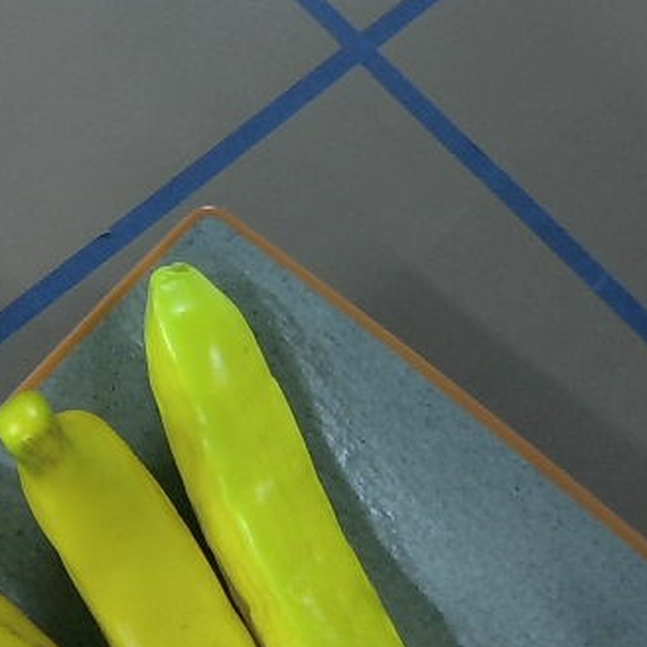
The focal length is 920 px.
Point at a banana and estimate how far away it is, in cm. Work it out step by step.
Position in the image: (139, 567)
Endpoints: (75, 581), (182, 521)
Apparent span = sqrt((182 - 75)**2 + (581 - 521)**2) = 123 px
Actual span ~ 3.2 cm
Depth = focal length * actual span / apparent span = 920 * 3.2 / 123 = 23.9 cm
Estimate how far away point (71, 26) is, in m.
0.39
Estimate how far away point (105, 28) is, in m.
0.39
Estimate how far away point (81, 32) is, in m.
0.39
